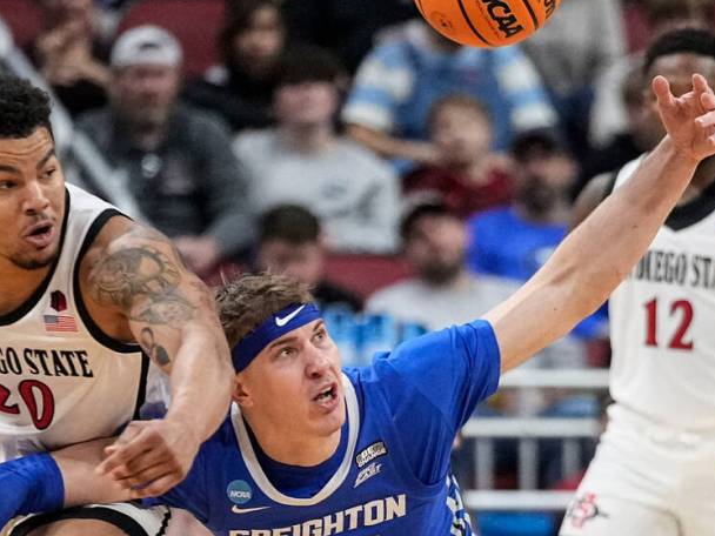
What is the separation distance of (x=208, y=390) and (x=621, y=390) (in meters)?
4.36

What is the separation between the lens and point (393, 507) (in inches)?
354

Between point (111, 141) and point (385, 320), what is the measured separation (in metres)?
2.36

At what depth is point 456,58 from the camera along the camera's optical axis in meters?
18.9

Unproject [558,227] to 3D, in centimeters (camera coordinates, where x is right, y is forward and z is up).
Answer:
(105, 1768, 21)

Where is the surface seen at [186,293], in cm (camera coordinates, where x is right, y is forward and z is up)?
(-43, 855, -6)

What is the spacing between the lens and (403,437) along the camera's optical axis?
895cm

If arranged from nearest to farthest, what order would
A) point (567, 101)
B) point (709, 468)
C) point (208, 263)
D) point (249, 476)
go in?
point (249, 476) < point (709, 468) < point (208, 263) < point (567, 101)

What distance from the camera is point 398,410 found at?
353 inches

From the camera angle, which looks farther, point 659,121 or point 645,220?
point 659,121

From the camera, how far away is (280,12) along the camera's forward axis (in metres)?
19.1

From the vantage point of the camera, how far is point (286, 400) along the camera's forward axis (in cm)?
872

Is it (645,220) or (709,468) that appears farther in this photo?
(709,468)

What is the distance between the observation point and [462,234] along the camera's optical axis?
54.8ft

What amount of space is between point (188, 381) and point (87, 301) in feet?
4.97

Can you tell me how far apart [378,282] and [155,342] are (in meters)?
9.15

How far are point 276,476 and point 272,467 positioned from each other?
3 centimetres

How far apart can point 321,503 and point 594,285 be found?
0.93 meters

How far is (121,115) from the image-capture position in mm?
17397

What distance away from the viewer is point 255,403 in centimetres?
885

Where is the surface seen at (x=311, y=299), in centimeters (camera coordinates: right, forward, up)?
(-12, 904, -8)

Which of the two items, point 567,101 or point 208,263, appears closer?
point 208,263

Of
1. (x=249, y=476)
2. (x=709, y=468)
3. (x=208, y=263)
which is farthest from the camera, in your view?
(x=208, y=263)
